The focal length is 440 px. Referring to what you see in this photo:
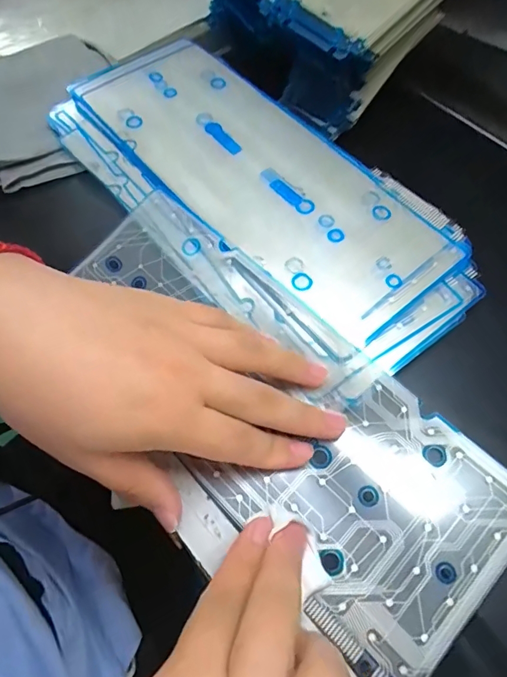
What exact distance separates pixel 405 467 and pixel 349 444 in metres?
0.03

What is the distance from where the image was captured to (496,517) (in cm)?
20.9

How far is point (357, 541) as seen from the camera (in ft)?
0.69

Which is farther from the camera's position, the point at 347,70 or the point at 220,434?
the point at 347,70

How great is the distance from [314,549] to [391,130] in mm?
341

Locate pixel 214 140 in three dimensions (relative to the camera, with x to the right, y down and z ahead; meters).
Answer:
(-0.028, -0.142, 0.319)

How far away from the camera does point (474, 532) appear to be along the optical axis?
208 millimetres

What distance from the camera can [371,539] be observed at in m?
0.21

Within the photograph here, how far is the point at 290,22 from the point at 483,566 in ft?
1.09

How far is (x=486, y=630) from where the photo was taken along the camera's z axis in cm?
20.2

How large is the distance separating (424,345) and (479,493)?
0.08 meters

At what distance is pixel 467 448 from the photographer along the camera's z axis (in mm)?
221

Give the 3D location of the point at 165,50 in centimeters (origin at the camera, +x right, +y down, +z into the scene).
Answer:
(-7.5, -24.4, 37.6)

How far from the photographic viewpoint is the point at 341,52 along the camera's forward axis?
27.7 centimetres

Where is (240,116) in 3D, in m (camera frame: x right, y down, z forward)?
(-0.010, -0.166, 0.333)

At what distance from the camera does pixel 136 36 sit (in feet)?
1.53

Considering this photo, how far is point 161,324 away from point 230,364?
0.04 m

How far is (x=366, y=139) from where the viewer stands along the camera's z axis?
38.3 centimetres

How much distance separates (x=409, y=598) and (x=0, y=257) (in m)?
0.23

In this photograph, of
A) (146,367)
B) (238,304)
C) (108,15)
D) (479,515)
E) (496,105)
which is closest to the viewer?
(146,367)

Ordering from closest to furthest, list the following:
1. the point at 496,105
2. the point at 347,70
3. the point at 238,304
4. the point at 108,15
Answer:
the point at 238,304 → the point at 347,70 → the point at 496,105 → the point at 108,15

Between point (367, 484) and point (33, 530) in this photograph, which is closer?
point (367, 484)

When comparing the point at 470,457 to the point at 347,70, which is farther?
the point at 347,70
